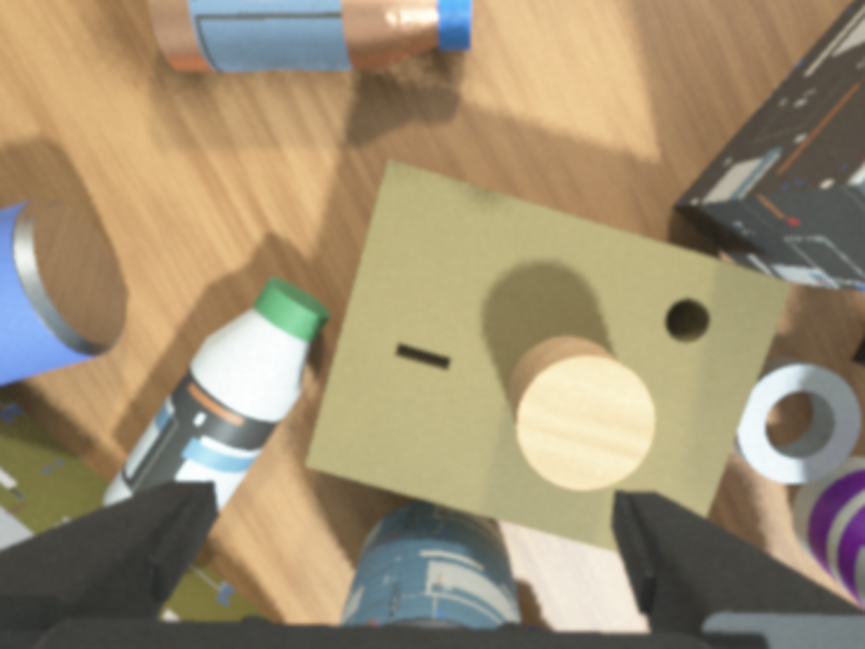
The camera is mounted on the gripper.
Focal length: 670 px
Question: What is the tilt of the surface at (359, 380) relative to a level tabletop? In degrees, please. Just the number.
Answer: 0

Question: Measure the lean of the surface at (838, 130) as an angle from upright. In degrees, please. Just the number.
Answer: 0

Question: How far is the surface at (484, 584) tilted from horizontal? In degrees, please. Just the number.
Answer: 90

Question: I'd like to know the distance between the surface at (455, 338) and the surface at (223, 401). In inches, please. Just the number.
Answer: 3.9

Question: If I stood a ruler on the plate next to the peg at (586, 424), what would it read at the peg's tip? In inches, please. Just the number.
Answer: 1.6

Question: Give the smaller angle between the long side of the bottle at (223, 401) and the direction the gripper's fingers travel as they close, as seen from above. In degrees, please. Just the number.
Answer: 56

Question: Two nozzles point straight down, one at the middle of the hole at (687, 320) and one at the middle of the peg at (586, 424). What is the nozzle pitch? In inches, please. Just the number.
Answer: 2.0

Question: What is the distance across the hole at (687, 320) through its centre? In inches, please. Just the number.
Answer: 0.7

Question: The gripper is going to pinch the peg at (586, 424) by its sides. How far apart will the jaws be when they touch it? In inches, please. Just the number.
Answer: 1.7

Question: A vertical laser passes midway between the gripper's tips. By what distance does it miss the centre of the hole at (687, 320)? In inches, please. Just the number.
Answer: 3.8

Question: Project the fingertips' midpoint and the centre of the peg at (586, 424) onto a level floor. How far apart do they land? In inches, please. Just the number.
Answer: 1.9

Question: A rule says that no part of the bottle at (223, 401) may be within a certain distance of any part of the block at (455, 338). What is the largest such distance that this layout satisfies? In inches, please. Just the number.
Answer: 0.4

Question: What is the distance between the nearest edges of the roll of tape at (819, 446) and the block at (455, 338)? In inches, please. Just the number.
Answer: 0.8

